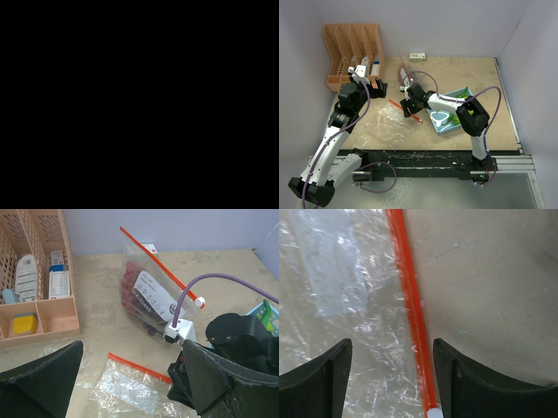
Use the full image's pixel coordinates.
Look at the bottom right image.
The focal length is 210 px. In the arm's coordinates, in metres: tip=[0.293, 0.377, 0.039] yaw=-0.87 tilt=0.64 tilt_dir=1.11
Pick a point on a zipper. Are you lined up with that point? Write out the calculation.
Zipper: pixel (412, 312)
Where the gripper would land if lowered straight down: (401, 331)
Offset right in the image ≈ 0.009 m
Offset up in the image ≈ 0.016 m
Image right, in the arm's axes = (cos(yaw), sin(yaw)) = (cos(-0.87), sin(-0.87)) = (0.645, -0.764)
Image up, in the arm's axes = (-sin(yaw), cos(yaw)) = (0.764, 0.645)
Move = offset right × image right + offset up × image up = 0.009 × (0.645, -0.764) + 0.016 × (0.764, 0.645) = (0.018, 0.003) m
Target = tip + move = (0.293, 0.377) + (0.018, 0.003) = (0.311, 0.380) m
Distance to move = √(0.018² + 0.003²) = 0.018 m
Lined up (within 0.02 m)? 0.018 < 0.02, so yes
